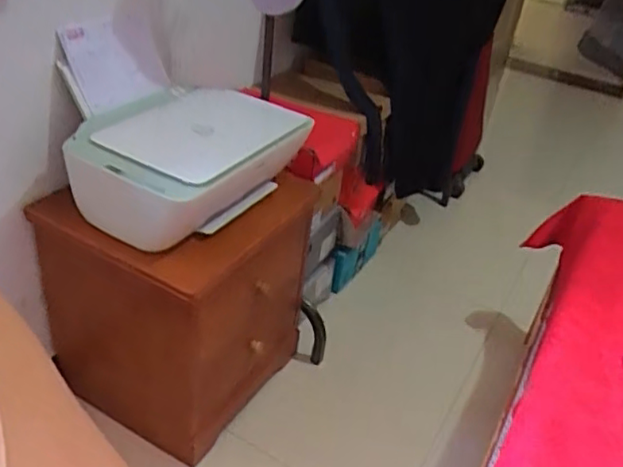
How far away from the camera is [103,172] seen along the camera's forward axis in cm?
99.5

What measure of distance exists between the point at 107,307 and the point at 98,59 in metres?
0.455

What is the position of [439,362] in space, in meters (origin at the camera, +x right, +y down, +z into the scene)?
(0.334, 0.336, 1.599)

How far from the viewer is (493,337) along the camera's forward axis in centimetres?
166.0

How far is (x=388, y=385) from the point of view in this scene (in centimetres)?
154.2

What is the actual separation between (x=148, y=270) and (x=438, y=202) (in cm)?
137.6

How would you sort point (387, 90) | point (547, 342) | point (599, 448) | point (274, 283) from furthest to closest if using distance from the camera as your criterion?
point (387, 90), point (274, 283), point (547, 342), point (599, 448)

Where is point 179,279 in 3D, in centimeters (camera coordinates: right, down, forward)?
(-22.0, 7.7, 102.3)

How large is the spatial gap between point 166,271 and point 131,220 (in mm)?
102

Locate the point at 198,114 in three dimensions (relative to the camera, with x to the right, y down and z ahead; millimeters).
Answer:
(-222, -233, 1204)

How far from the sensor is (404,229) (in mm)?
2072

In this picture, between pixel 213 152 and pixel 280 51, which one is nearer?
pixel 213 152

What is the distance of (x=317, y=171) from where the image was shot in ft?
4.625

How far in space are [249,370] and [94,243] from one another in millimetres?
445

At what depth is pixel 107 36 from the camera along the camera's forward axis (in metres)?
1.168

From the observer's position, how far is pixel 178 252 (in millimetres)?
1043

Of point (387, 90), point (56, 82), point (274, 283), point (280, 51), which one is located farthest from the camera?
point (387, 90)

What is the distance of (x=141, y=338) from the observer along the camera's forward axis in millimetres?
1108

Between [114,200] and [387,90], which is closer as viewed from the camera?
[114,200]

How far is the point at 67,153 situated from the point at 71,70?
16.6 cm

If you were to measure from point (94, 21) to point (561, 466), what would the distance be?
106.6 centimetres

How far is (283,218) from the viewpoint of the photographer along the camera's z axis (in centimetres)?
111.1

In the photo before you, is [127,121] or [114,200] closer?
[114,200]
